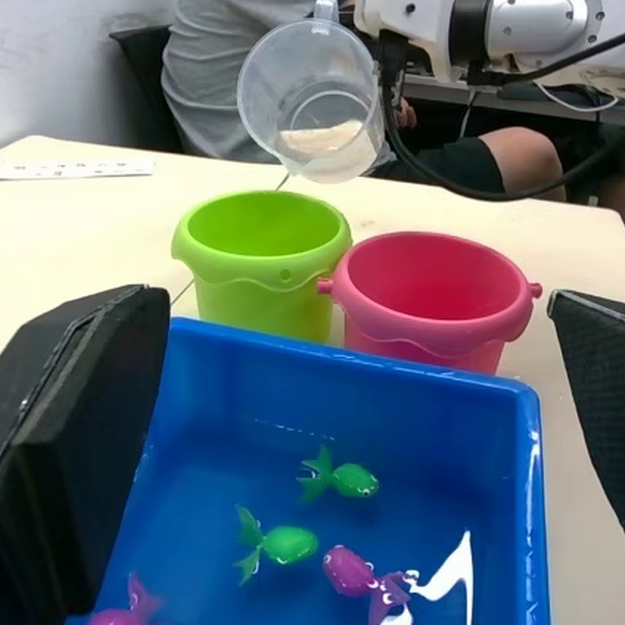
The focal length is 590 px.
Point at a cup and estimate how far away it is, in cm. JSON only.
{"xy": [313, 95], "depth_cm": 38.8}
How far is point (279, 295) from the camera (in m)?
0.346
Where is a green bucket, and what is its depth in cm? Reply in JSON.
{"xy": [263, 261], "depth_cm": 33.8}
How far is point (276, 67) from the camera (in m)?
0.380
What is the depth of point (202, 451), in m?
0.310
